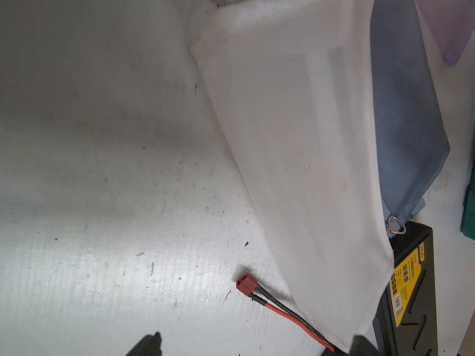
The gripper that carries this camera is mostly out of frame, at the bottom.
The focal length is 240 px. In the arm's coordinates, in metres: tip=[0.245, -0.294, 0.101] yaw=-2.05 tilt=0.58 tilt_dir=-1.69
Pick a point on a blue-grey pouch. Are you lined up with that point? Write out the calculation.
Blue-grey pouch: pixel (402, 107)
Where the gripper would land: (189, 259)
Gap right in the image ~ 0.205 m
Gap up in the image ~ 0.098 m
Image right, in the arm's axes = (cos(yaw), sin(yaw)) = (cos(-2.05), sin(-2.05)) = (-0.461, -0.887)
Image up, in the arm's axes = (-sin(yaw), cos(yaw)) = (0.887, -0.461)
Move = gap right * image right + gap up * image up = 0.205 * (-0.461, -0.887) + 0.098 * (0.887, -0.461) = (-0.008, -0.227) m
Target = tip + move = (0.245, -0.294) + (-0.008, -0.227) = (0.237, -0.521) m
Distance to move = sqrt((-0.008)**2 + (-0.227)**2) = 0.227 m
Lined up (within 0.02 m)? 0.227 >= 0.02, so no
